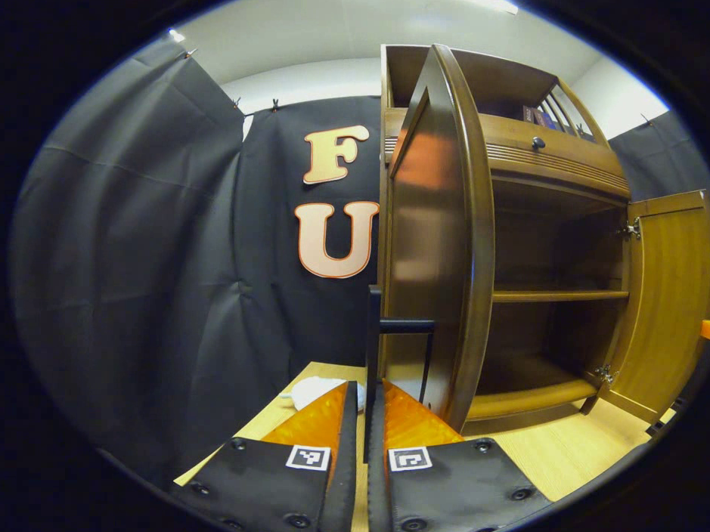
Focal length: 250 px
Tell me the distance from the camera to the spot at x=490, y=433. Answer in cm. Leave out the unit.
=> 36.9
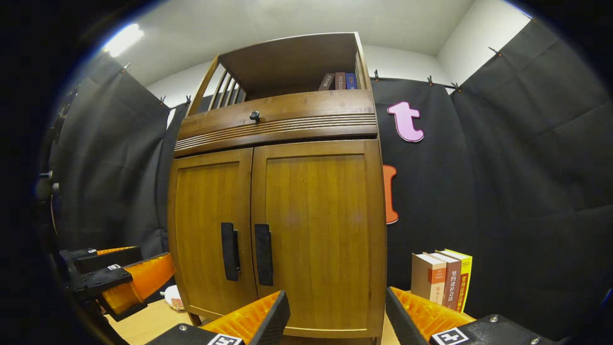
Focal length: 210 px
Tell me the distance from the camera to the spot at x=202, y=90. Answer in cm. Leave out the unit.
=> 64.4
